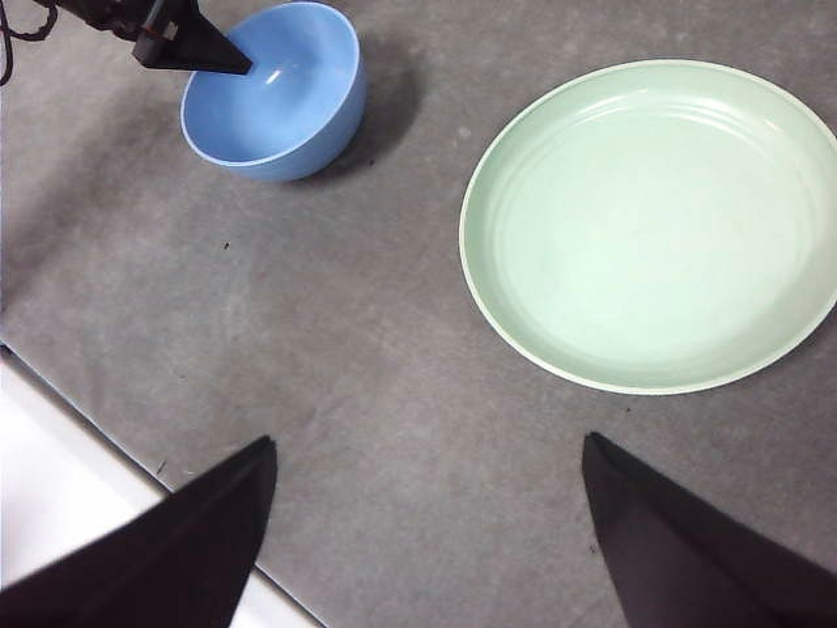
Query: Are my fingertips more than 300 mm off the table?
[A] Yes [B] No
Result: [B]
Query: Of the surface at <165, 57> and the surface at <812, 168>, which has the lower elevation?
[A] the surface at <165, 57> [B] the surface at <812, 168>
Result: [B]
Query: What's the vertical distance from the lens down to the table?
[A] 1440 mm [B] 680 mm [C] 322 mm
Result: [C]
